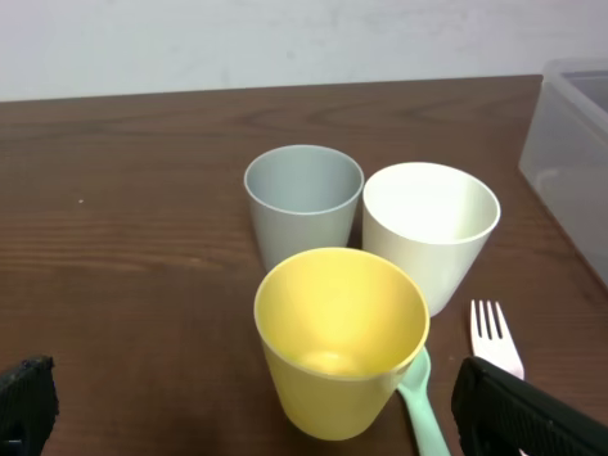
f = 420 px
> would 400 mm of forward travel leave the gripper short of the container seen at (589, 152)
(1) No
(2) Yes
(1)
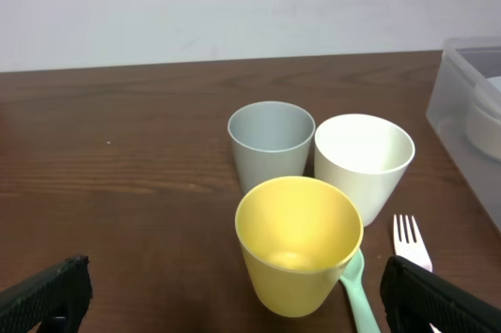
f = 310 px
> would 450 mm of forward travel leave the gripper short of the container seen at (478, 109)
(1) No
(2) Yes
(1)
